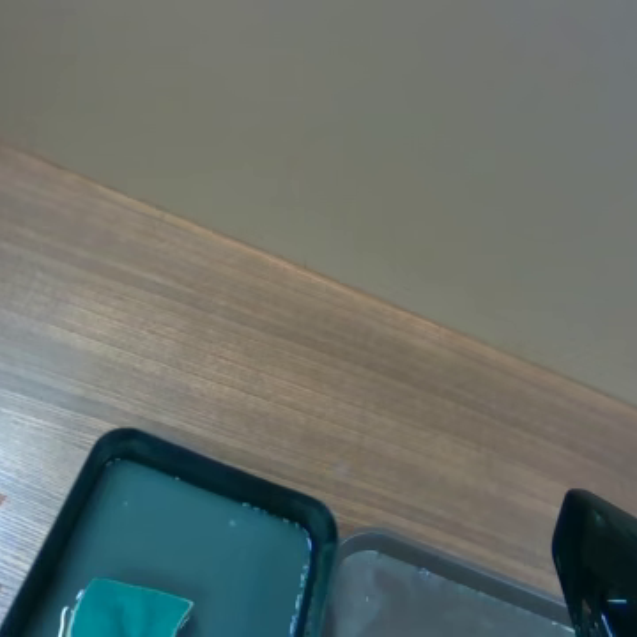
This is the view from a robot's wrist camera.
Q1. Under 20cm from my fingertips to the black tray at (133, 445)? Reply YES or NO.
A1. NO

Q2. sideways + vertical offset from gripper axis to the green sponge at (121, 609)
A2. left 9.1cm, then down 24.4cm

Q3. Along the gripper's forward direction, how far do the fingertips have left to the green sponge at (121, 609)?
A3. 16.7cm

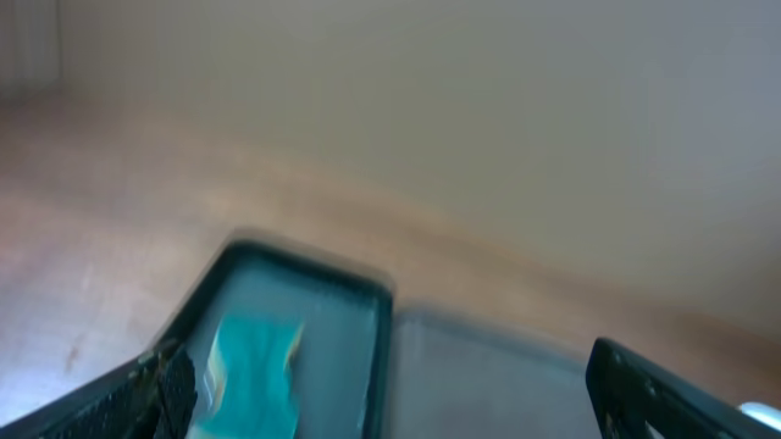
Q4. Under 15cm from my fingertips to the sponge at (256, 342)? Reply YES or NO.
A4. NO

